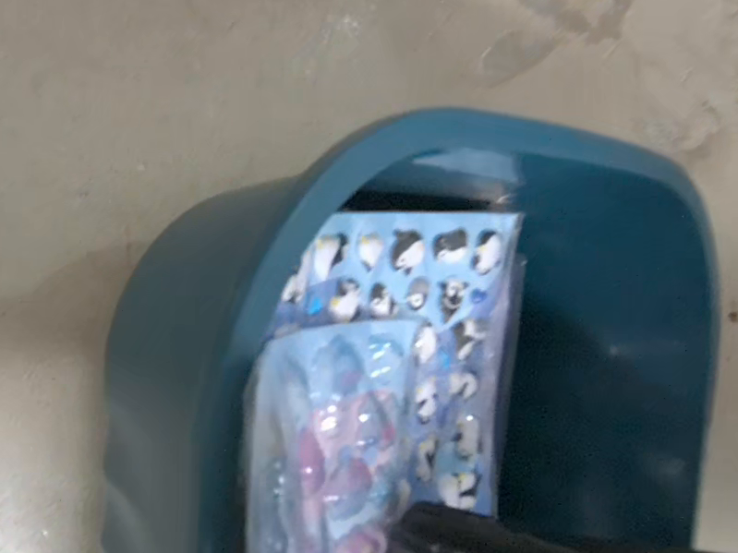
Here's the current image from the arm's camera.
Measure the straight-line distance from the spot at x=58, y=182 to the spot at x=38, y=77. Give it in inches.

1.0

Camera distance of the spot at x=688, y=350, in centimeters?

20.3

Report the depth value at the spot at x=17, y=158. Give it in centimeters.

14.1

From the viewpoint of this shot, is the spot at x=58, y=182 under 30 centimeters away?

Yes.

